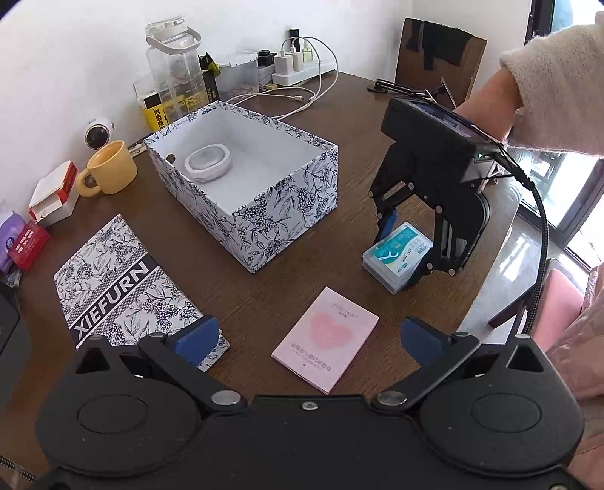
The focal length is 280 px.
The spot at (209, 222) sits thirty-three centimetres from the camera.
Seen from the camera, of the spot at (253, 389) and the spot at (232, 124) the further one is the spot at (232, 124).
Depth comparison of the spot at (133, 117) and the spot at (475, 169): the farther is the spot at (133, 117).
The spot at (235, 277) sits thirty-three centimetres from the camera.
